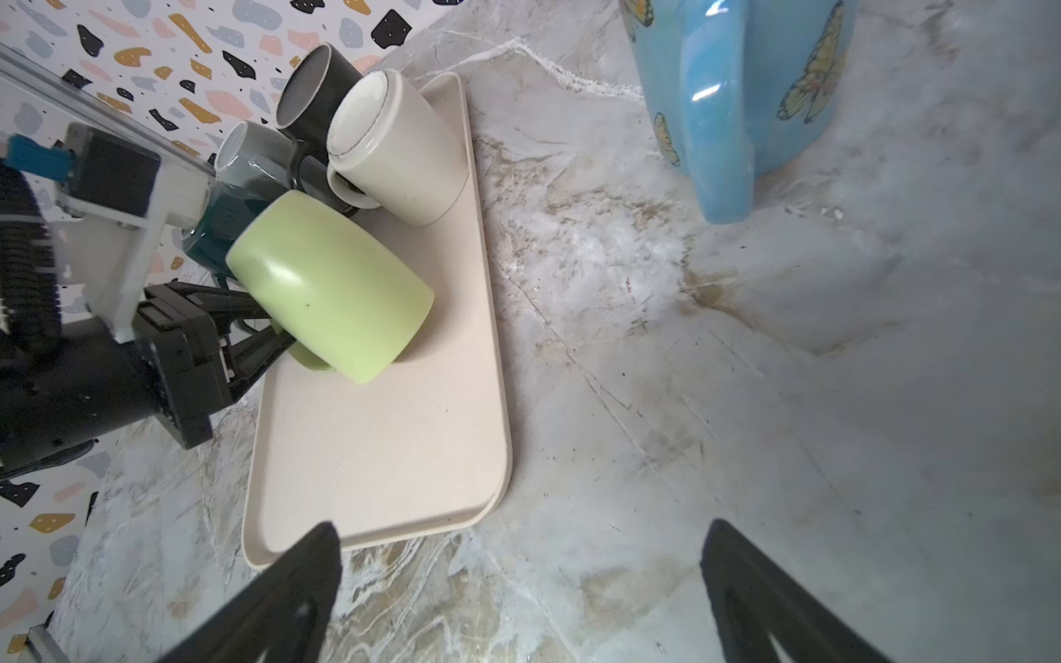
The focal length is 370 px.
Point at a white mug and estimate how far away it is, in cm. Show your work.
Pixel: (396, 150)
Edges: (360, 189), (436, 111)
Size in pixels = sqrt((436 - 360)^2 + (189 - 111)^2) = 109 px
Actual size ≈ 8.1 cm
Distance from the camera = focal length * actual size / size in pixels = 370 * 8.1 / 109 = 27.5 cm
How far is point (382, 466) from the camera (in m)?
0.270
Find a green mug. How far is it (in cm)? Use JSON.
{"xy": [332, 288], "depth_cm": 23.1}
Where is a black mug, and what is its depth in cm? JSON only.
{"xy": [310, 87], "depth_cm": 29.9}
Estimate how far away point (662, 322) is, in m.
0.199
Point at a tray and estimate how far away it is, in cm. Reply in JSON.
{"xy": [390, 459], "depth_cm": 26.8}
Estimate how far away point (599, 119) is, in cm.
26.3
